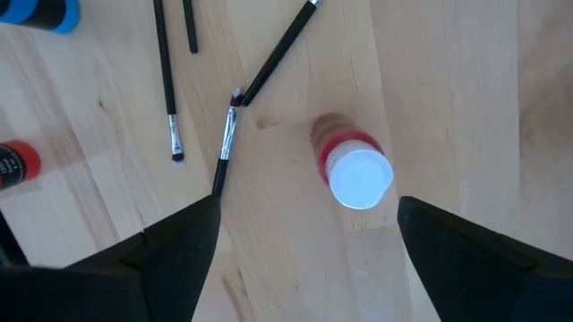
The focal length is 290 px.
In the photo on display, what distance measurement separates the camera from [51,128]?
0.737 ft

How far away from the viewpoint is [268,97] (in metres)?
0.212

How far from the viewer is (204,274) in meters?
0.092

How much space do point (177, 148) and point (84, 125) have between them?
75 millimetres

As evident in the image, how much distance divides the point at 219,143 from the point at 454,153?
178 millimetres

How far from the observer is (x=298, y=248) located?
245mm

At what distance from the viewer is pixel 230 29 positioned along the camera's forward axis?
20.0 cm

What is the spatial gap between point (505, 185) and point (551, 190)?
0.036 m

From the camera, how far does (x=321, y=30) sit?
19.8 centimetres

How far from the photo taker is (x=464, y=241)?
7.3 centimetres

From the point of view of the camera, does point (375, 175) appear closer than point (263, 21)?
Yes

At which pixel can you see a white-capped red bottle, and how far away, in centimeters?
(355, 173), 12.2 centimeters

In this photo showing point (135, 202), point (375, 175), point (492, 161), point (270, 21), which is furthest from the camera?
point (135, 202)

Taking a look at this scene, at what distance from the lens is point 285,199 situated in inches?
9.20

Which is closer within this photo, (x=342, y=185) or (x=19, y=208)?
(x=342, y=185)

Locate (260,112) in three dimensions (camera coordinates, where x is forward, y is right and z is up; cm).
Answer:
(21.5, -1.8, 3.5)

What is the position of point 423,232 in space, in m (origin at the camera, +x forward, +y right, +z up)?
(0.090, 0.043, -0.023)

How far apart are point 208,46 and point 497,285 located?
203mm
